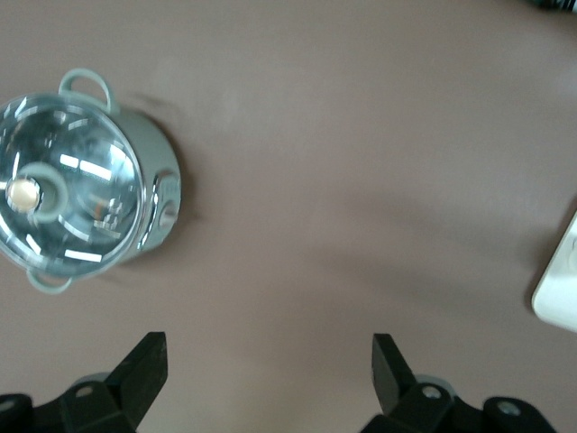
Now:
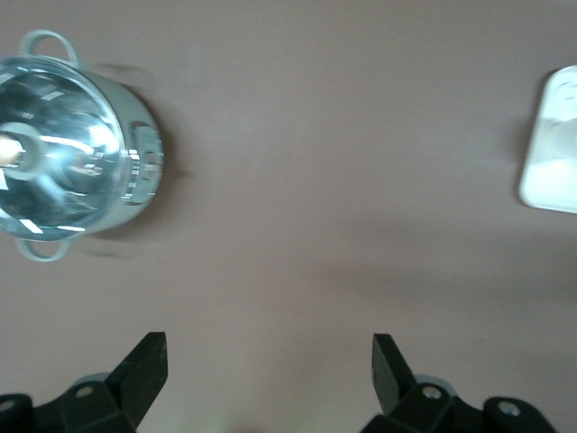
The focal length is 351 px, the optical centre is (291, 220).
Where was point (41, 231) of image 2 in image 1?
[51, 267]
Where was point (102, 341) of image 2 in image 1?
[97, 361]
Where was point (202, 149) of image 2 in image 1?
[222, 196]
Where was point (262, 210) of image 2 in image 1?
[274, 265]
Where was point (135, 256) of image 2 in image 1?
[141, 287]
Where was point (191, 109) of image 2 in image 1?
[218, 155]
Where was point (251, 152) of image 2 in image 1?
[272, 207]
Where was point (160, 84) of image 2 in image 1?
[190, 124]
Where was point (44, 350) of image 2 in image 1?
[39, 360]
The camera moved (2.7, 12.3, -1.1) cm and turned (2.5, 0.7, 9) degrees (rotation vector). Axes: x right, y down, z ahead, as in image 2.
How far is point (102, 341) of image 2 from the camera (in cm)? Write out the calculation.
Match in image 1: (97, 361)
Lens distortion: small
Without the rotation = (97, 361) rotated by (-2.5, -0.7, -9) degrees = (114, 410)
Disparity in y = 410 - 341 = 69 px
Pixels from centre = 410 - 220 = 190 px
Depth = (focal length × move down - pixels from centre × move ahead) / disparity = (351 × 12.3 - 190 × (-1.1)) / 69 = (4317.3 - (-209)) / 69 = 4526.3 / 69 = 65.6 cm
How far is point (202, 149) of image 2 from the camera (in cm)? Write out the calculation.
Match in image 1: (222, 196)
Lens distortion: small
Without the rotation = (222, 196) rotated by (-2.5, -0.7, -9) degrees = (216, 223)
Disparity in y = 223 - 149 = 74 px
Pixels from centre = 223 - 220 = 3 px
Depth = (focal length × move down - pixels from centre × move ahead) / disparity = (351 × 12.3 - 3 × (-1.1)) / 74 = (4317.3 - (-3.3)) / 74 = 4320.6 / 74 = 58.4 cm
